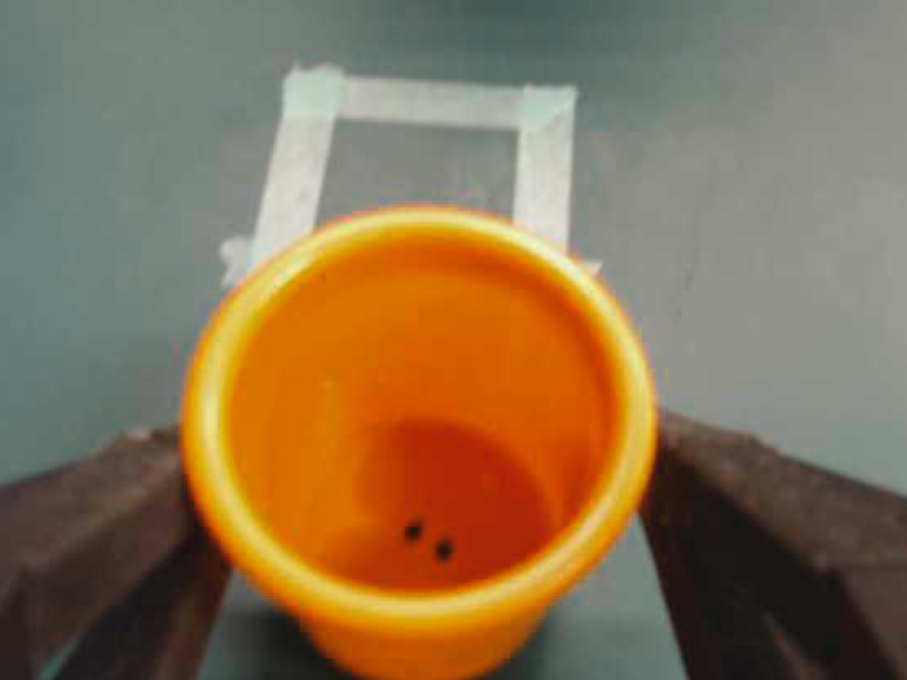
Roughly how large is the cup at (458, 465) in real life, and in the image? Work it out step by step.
Real size ≈ 5.4 cm
Edge pixels: (261, 269), (575, 582)
Size in the image = √((575 − 261)² + (582 − 269)²) = 443 px
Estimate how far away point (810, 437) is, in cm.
19.2
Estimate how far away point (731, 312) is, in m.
0.206
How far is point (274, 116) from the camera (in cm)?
23.1
